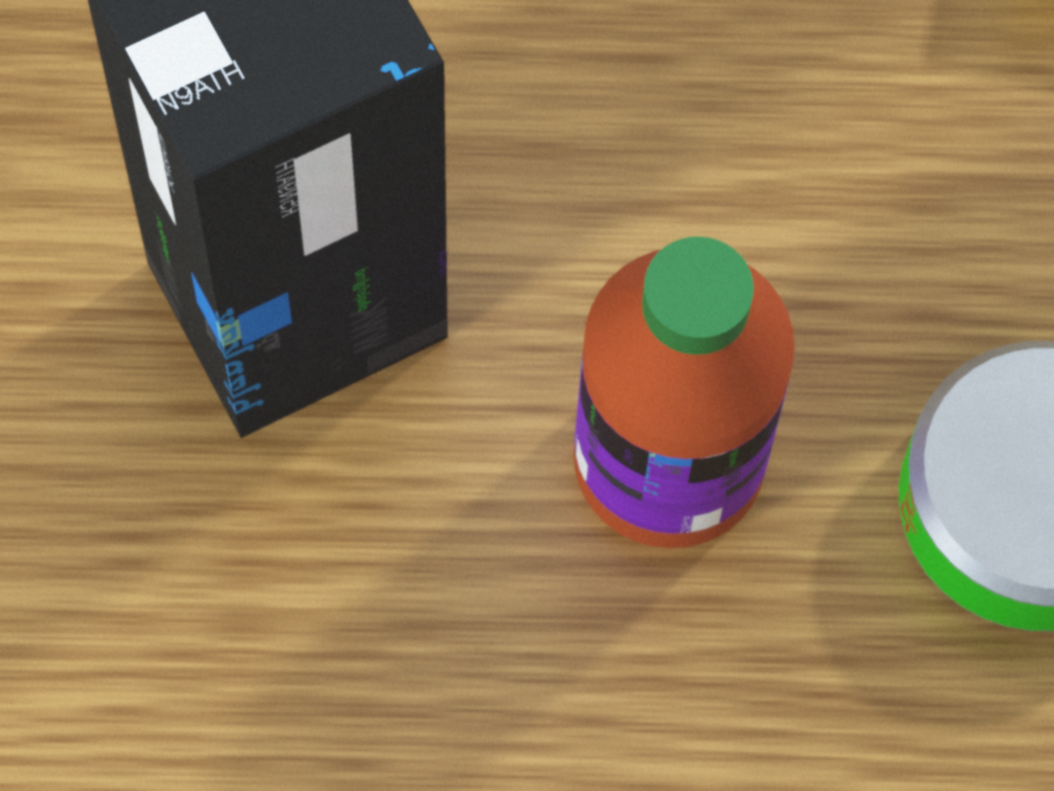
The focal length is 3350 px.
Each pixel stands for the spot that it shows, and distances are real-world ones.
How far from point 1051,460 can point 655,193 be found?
15.9 cm

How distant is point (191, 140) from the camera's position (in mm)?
865

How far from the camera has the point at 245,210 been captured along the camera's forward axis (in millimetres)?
895

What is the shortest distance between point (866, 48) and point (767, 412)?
0.19 meters

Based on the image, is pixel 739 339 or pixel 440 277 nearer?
pixel 739 339

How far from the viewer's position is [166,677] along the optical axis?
3.342 ft

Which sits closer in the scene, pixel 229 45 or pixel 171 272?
pixel 229 45

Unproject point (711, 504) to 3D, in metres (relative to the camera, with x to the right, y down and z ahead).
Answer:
(0.055, 0.033, 1.002)

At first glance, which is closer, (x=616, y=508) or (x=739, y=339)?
(x=739, y=339)

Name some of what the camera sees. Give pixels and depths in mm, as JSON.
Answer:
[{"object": "box", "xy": [285, 185], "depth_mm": 894}]

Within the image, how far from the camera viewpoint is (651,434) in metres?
0.95

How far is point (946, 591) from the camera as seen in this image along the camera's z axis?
1.02 metres

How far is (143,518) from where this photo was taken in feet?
3.40

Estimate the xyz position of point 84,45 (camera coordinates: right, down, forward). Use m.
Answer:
(-0.144, -0.114, 1.093)

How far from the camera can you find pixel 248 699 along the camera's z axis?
1017mm

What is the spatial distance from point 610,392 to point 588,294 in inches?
4.81

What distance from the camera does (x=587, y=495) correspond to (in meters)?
1.03

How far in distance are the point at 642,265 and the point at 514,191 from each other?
5.21 inches
